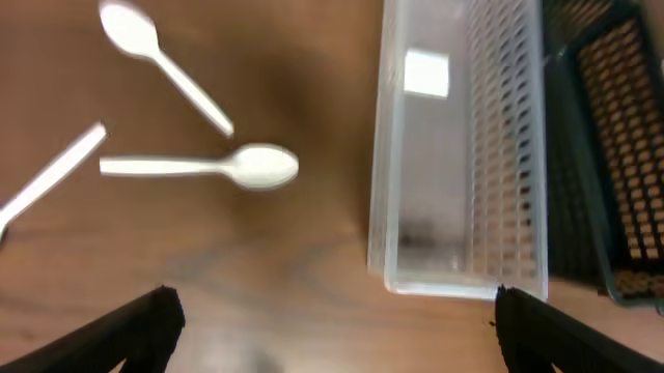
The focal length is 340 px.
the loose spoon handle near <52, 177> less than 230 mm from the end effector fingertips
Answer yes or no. no
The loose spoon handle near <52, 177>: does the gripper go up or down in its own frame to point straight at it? down
